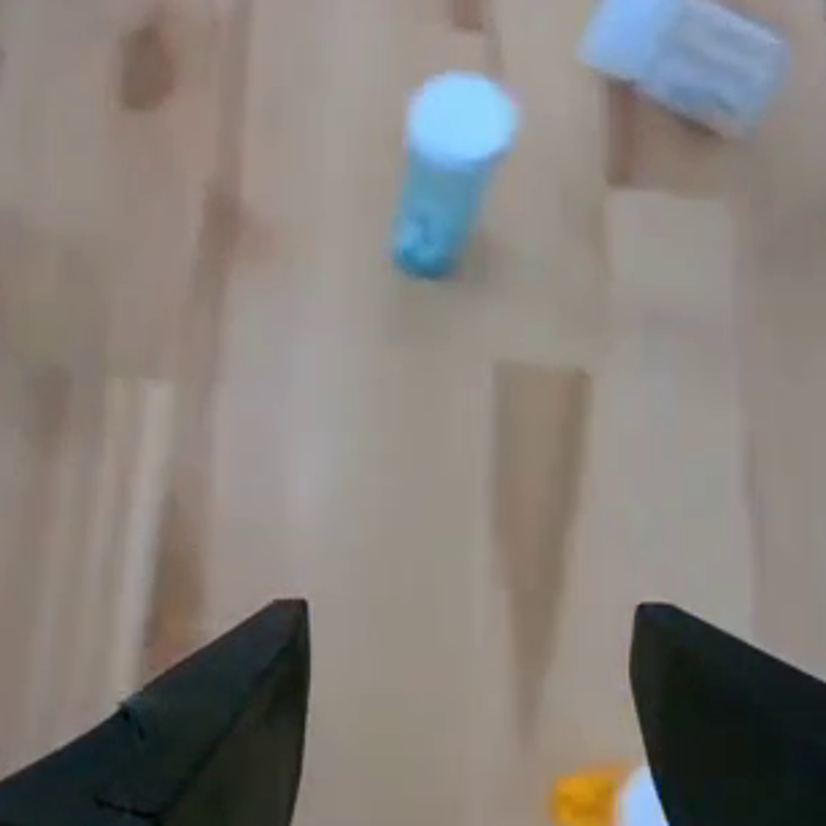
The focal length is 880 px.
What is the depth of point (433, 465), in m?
0.266
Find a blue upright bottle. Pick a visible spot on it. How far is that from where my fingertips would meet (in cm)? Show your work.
Where the fingertips would meet: pixel (489, 646), depth ≈ 11.0 cm
Blue upright bottle: pixel (449, 168), depth ≈ 22.7 cm
Forward = object depth − fingertip depth = 22.7 − 11.0 = 11.7 cm
Right of the fingertips ≈ 0.1 cm
Down from the fingertips ≈ -10.3 cm
Total distance = √(forward² + right² + down²) = √(11.7² + 0.1² + (-10.3)²) = 15.6 cm
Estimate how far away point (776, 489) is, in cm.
28.3
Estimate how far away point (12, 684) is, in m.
0.229
